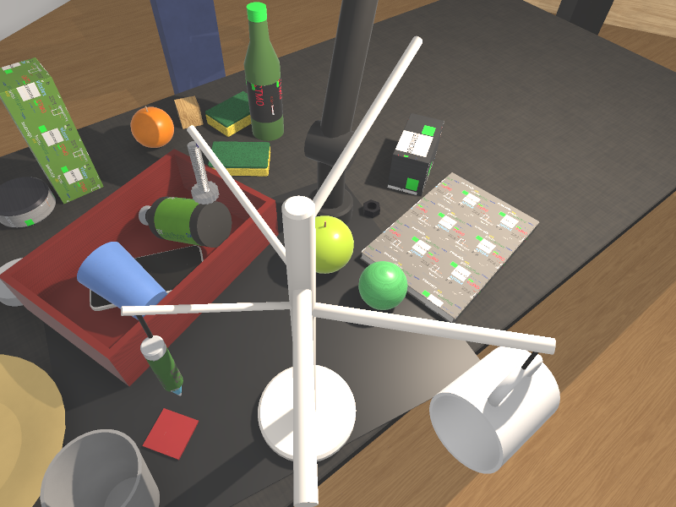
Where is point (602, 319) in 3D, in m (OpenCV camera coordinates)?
(0.896, 0.224, 1.615)

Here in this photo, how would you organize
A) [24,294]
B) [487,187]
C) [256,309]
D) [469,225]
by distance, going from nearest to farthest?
[256,309] → [24,294] → [469,225] → [487,187]

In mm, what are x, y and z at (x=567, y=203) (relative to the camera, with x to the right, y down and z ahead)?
(392, -86, 817)

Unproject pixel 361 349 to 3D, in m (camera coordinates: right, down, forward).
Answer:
(0.031, 0.126, 0.629)

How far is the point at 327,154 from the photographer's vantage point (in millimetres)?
648

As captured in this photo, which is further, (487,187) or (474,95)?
(474,95)

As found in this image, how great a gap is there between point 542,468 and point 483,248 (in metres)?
0.904

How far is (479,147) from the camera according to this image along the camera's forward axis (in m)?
0.902

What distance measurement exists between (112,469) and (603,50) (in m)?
1.303

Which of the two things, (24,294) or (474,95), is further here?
(474,95)

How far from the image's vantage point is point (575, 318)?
5.292 feet

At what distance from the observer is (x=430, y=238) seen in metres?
0.731

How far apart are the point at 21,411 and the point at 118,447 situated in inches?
7.11

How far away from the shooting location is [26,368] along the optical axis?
57.8 centimetres

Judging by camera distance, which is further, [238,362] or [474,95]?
[474,95]

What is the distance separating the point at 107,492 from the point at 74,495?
57 millimetres

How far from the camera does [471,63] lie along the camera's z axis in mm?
1089

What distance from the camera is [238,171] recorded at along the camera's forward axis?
819 millimetres

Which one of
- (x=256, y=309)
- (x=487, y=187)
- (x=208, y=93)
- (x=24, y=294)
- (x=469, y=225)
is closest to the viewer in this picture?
(x=256, y=309)

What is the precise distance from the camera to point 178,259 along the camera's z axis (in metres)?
0.696

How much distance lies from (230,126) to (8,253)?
0.412m

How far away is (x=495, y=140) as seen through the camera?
0.917 metres

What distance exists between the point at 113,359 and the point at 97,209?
0.778 feet
